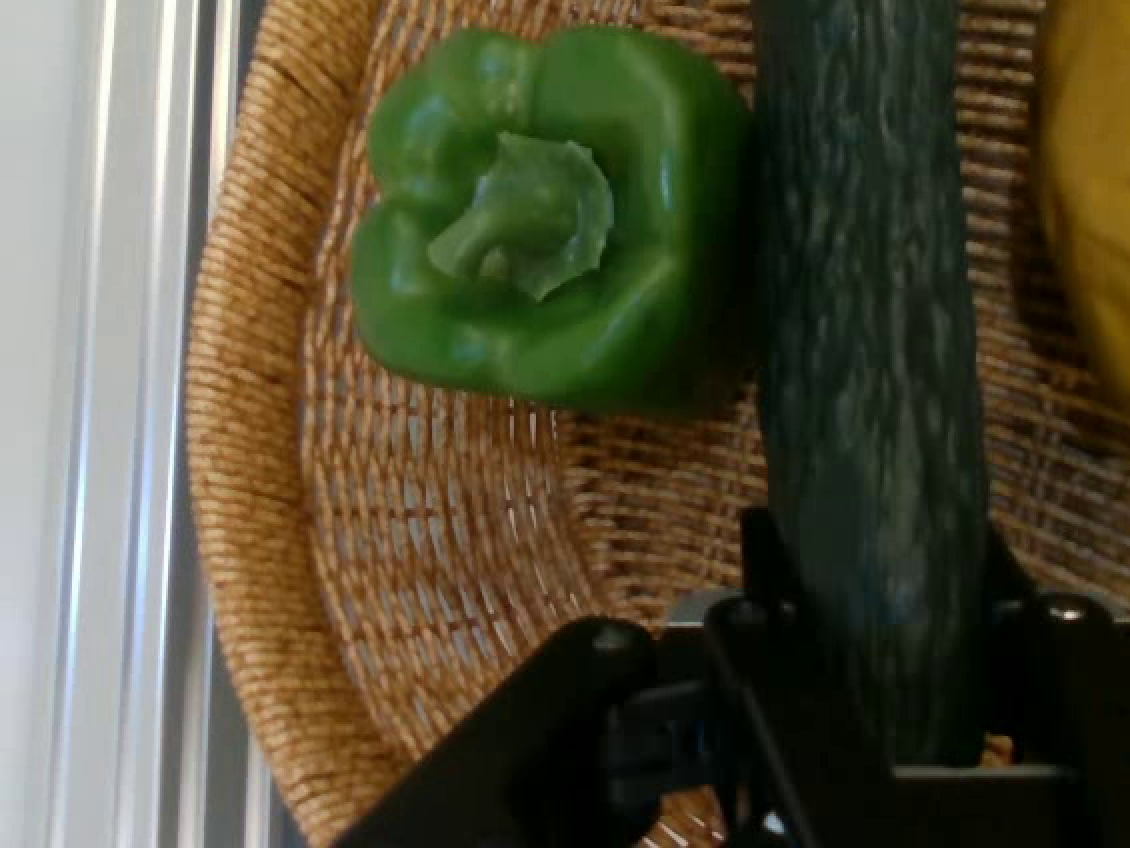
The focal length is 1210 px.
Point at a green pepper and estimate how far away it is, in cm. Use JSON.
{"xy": [549, 247], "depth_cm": 20.3}
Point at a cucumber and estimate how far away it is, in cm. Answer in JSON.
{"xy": [869, 379], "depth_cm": 14.7}
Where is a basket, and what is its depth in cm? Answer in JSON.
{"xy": [403, 533], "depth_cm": 26.5}
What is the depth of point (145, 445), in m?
0.393
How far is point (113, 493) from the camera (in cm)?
39.4
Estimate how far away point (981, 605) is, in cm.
14.7
